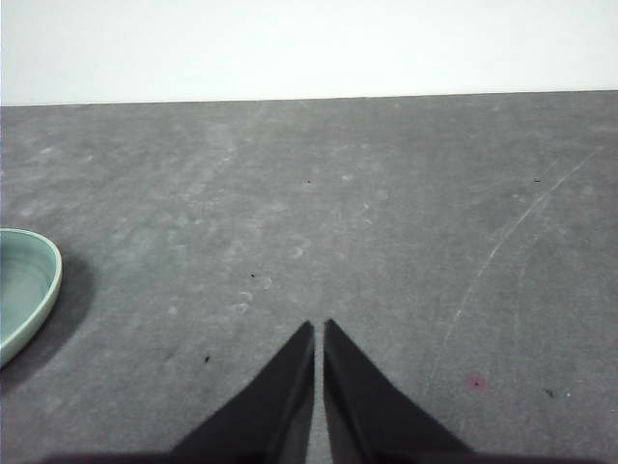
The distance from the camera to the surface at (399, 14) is 60.8 centimetres.
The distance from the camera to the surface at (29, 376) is 26.6 centimetres.
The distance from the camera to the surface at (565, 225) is 36.5 centimetres.
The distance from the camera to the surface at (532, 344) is 26.5 centimetres.
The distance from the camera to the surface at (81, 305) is 31.8 centimetres.
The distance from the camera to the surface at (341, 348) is 10.2 centimetres.
